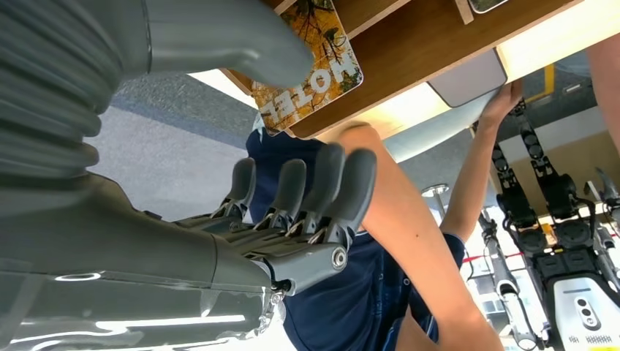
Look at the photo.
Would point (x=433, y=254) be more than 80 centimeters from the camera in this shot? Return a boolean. False
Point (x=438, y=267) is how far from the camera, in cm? 43.7 centimeters.
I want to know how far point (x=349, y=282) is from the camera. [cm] 46.7 centimeters.
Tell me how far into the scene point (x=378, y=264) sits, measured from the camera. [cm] 48.7 centimeters.
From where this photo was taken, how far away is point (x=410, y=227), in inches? 16.9 inches.
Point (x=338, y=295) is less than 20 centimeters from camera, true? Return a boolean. False
